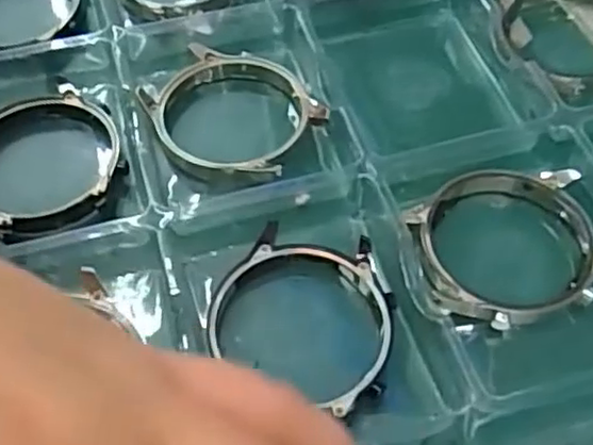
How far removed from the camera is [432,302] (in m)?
0.18

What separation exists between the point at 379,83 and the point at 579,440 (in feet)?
0.40

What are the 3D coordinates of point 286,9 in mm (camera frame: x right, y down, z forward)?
(-3, -69, 234)

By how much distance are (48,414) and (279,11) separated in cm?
16.8

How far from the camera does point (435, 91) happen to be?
0.759 ft

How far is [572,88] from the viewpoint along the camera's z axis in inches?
9.02

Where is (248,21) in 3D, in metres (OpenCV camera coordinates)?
(-0.016, -0.068, 0.246)

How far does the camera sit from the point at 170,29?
0.25 meters

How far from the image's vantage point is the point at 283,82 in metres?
0.23

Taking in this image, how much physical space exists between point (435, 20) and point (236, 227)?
0.11m

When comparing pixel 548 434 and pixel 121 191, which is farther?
pixel 121 191

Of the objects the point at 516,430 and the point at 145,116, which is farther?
the point at 145,116

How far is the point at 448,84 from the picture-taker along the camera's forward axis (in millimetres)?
232

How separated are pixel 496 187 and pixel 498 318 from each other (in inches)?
1.79

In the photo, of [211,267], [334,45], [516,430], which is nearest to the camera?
[516,430]

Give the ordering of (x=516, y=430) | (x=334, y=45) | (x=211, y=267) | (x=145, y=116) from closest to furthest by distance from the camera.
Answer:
(x=516, y=430) < (x=211, y=267) < (x=145, y=116) < (x=334, y=45)

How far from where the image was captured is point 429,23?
0.25 m

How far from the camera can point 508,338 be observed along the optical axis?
7.43 inches

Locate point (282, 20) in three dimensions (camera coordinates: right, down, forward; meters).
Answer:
(-0.005, -0.068, 0.243)

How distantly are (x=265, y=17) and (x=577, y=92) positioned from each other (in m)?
0.10

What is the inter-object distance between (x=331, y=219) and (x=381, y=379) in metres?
0.05

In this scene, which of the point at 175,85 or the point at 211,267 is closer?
the point at 211,267

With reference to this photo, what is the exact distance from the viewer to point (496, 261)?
0.20 meters
